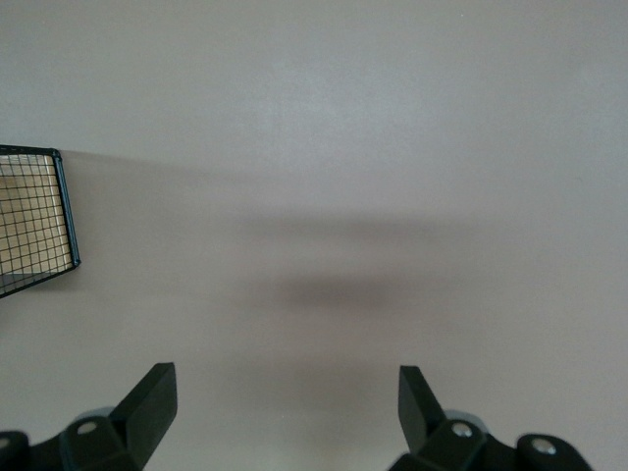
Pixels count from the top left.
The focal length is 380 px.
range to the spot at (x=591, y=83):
17in
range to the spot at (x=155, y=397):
5in
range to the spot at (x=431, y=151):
18in
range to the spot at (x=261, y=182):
19in
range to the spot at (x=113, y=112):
19in
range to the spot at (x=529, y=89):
17in
